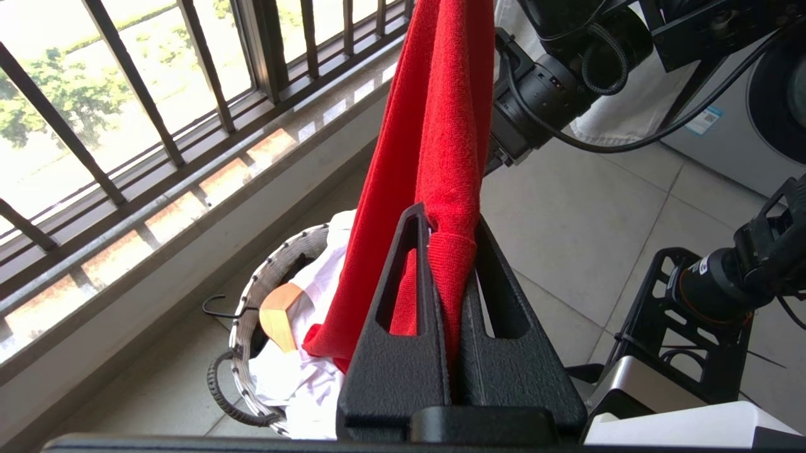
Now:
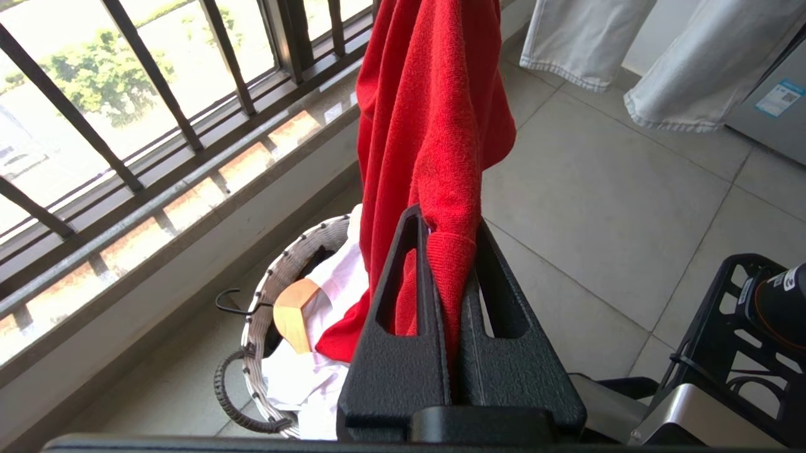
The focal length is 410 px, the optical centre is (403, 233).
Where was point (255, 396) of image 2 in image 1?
[245, 393]
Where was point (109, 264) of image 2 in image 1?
[91, 276]
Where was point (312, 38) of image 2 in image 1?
[288, 60]
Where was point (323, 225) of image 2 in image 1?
[304, 233]
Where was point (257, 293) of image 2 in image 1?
[243, 298]
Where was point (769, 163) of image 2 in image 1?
[698, 175]
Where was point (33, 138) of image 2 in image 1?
[20, 153]
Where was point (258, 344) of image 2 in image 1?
[245, 346]
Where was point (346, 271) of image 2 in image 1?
[327, 275]
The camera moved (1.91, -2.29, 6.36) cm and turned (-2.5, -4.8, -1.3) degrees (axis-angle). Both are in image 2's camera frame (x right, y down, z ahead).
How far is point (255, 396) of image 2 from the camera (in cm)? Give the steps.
Match in image 1: (245, 393)
Lens distortion: small
With the camera's turn undone = (245, 393) rotated by (2.5, 4.8, 1.3) degrees = (282, 366)
Shift in y = 366 - 396 = -30 px
Pixels from centre = 366 - 233 = 133 px
Depth = (focal length * move down - pixels from centre * move ahead) / shift = (410 * (-2.29) - 133 * 6.36) / (-30) = (-938.9 - 845.88) / (-30) = -1784.78 / (-30) = 59.5 cm
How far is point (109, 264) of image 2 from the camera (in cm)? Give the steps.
Match in image 1: (91, 276)
Lens distortion: small
With the camera's turn undone = (91, 276) rotated by (2.5, 4.8, 1.3) degrees = (142, 250)
Shift in x = 142 - 109 = 33 px
Pixels from centre = 142 - 403 = -261 px
Depth = (focal length * move right - pixels from centre * move ahead) / shift = (410 * 1.91 - (-261) * 6.36) / 33 = (783.1 - (-1659.96)) / 33 = 2443.06 / 33 = 74.0 cm
